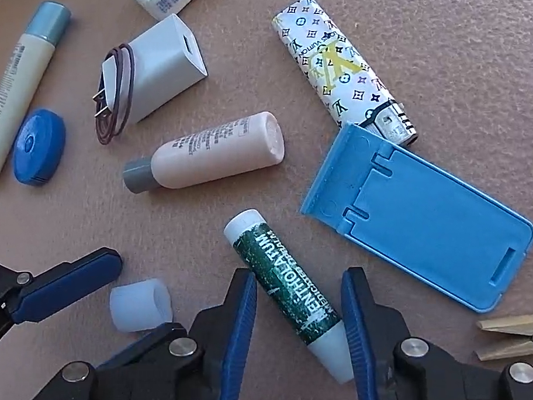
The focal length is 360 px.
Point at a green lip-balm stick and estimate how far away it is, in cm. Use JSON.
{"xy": [319, 327], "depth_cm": 11.1}
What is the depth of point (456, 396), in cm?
6.0
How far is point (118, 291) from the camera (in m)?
0.142
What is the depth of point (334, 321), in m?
0.114
